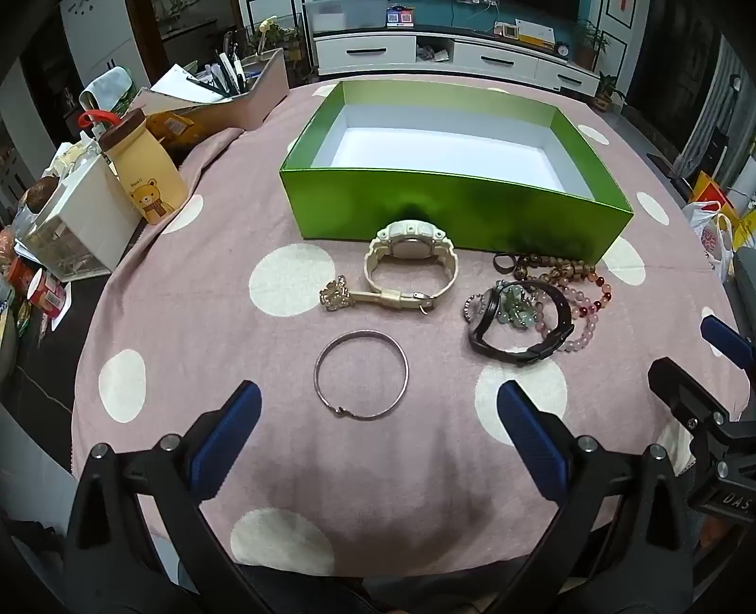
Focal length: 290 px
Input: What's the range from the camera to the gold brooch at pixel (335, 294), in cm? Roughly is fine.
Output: I'd say 20 cm.
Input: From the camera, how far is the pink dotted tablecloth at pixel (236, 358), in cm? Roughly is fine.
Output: The depth is 19 cm.
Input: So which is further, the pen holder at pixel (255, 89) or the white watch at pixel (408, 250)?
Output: The pen holder is farther.
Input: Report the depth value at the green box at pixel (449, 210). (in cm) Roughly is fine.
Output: Roughly 20 cm from the viewpoint.
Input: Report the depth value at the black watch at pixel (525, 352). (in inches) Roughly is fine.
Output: It's 7 in away.
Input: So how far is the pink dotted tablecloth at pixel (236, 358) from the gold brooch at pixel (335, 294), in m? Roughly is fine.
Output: Just about 0.09 m.
